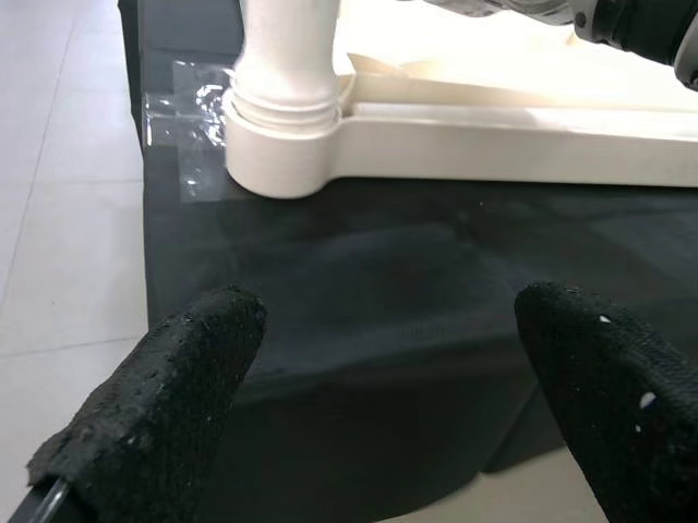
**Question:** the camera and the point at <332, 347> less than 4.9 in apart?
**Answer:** no

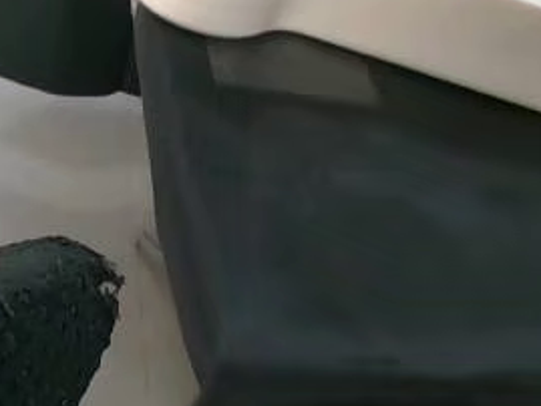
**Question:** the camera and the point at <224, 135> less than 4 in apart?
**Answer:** no

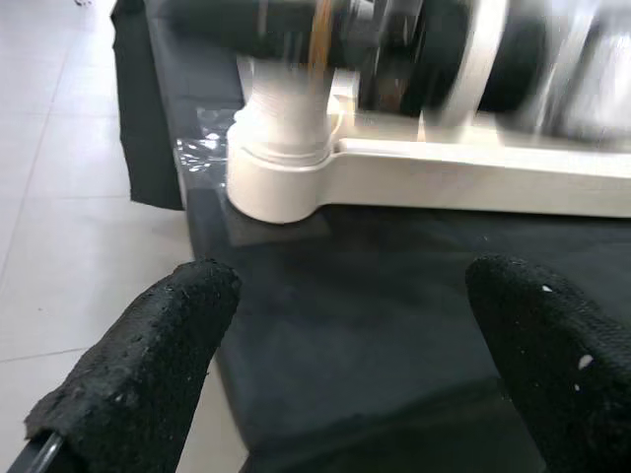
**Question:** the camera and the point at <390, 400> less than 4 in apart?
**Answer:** no

